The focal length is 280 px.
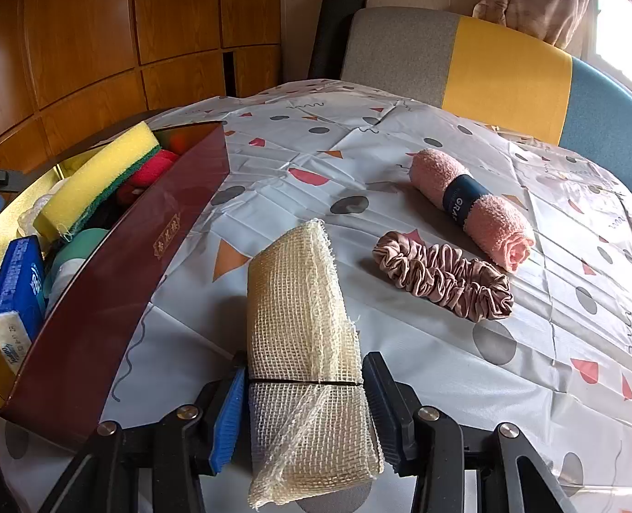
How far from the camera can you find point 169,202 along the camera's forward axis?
157mm

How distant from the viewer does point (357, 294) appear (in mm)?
150

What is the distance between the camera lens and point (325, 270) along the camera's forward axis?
0.107 metres

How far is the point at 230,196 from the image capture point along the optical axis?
0.725 ft

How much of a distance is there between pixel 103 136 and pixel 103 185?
0.648 metres

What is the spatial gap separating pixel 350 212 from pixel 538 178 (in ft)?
1.290

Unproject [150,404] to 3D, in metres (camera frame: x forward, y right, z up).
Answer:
(0.098, -0.075, -0.065)

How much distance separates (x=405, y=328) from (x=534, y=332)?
0.094 meters

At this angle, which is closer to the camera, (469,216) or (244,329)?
(244,329)

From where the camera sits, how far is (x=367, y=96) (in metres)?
0.546

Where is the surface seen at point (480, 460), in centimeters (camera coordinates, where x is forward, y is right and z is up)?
(5.6, 4.9, -5.8)

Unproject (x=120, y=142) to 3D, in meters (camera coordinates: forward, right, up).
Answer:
(0.149, -0.132, 0.083)

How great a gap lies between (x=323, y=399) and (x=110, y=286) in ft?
0.352

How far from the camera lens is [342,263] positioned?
16.6cm

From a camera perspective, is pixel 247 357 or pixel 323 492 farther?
pixel 247 357

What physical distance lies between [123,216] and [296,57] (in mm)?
1445

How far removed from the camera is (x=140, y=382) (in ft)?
0.346

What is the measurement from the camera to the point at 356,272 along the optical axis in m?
0.161

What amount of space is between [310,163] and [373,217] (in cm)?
10.1

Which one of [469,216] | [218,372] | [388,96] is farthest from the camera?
[388,96]

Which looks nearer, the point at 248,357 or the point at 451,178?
the point at 248,357

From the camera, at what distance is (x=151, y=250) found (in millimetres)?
142

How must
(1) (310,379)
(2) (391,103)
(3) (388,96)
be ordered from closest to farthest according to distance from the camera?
(1) (310,379), (2) (391,103), (3) (388,96)
